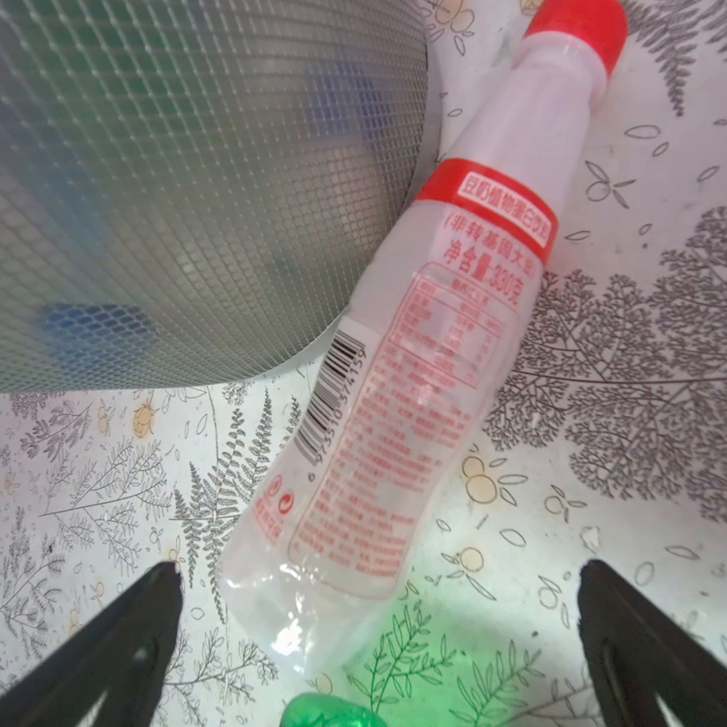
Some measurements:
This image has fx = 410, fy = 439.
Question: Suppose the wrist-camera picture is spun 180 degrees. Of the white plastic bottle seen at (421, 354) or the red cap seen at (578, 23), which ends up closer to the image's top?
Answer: The white plastic bottle.

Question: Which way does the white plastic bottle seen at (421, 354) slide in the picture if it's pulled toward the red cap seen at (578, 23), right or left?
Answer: Right.

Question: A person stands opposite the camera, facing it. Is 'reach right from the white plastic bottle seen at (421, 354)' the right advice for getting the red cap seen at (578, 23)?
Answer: No.

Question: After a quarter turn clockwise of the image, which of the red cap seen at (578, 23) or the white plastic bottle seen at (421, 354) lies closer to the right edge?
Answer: The red cap.

